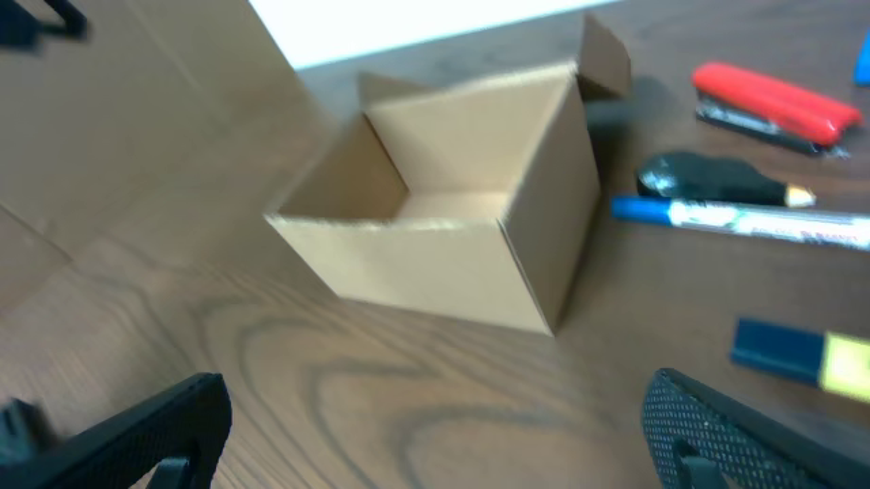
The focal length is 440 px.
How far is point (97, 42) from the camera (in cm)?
77.5
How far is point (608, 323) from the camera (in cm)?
25.9
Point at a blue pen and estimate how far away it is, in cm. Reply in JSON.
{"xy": [802, 226], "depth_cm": 23.6}
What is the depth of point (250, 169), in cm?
69.5
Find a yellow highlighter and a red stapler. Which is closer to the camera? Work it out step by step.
Yellow highlighter: at (817, 359), depth ≈ 18.8 cm
Red stapler: at (751, 102), depth ≈ 29.1 cm
Compare the depths: 18.8 < 29.1
Answer: yellow highlighter
